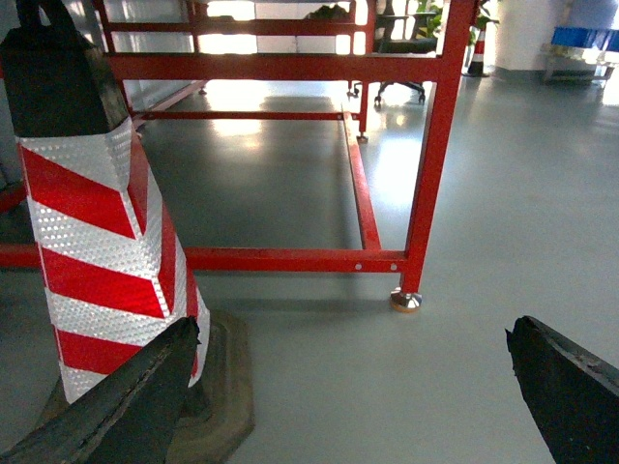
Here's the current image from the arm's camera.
farther one between the spot at column 225, row 366 and the spot at column 41, row 191 ... the spot at column 225, row 366
the spot at column 151, row 296 depth from viewpoint ... 22 inches
the spot at column 207, row 425 depth ... 26 inches
estimated depth of the spot at column 198, row 312 ... 28 inches
the spot at column 131, row 132 depth ... 21 inches
the spot at column 231, row 410 distance to camera ... 27 inches
